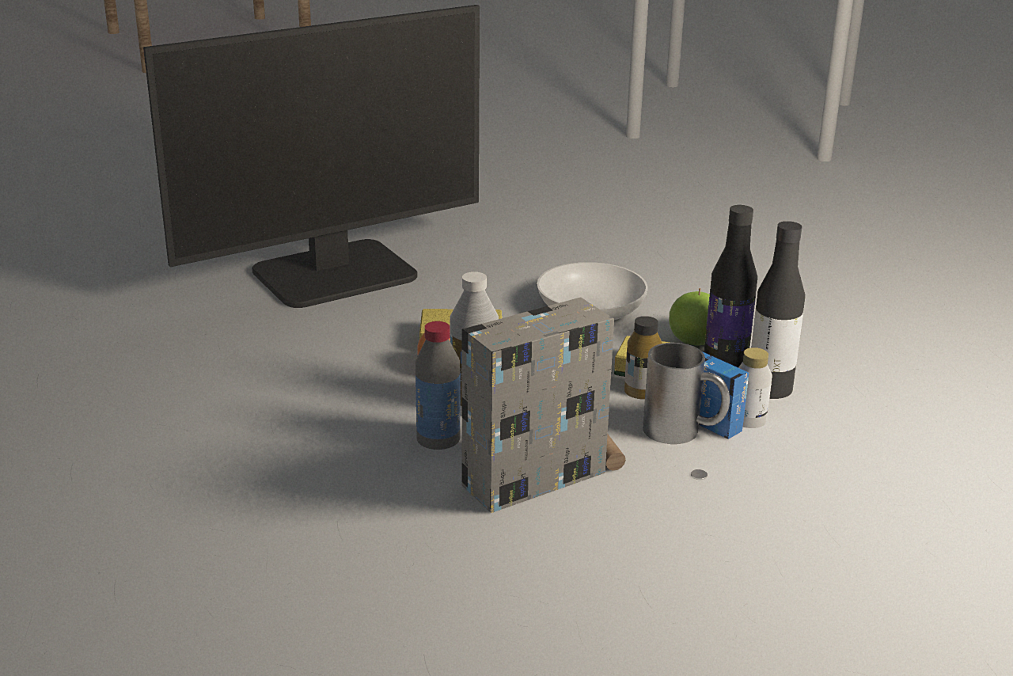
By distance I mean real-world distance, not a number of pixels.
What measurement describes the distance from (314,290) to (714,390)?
65.8cm

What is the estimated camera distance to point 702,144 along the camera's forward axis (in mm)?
2589

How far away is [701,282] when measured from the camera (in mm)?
2010

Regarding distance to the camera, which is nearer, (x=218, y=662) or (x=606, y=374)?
(x=218, y=662)

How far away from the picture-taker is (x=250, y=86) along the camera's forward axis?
5.952 feet

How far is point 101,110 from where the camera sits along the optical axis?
2.726 metres

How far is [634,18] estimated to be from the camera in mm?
2510

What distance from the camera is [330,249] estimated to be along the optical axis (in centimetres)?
200.1

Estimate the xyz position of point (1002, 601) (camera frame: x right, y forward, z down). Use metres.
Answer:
(0.508, 1.334, 0.270)

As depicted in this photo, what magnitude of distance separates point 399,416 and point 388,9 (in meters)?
2.151

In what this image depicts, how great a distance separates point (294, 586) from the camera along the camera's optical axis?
1339mm

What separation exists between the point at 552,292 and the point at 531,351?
548 millimetres

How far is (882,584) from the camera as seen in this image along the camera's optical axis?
4.451ft

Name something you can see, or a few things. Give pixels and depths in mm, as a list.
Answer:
- mug (677, 393): 1561 mm

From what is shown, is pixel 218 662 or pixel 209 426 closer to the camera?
pixel 218 662

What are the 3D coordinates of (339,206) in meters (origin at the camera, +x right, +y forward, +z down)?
(-0.252, 1.968, -0.198)

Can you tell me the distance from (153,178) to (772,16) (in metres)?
1.891

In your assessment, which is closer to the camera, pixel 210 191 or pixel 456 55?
pixel 210 191
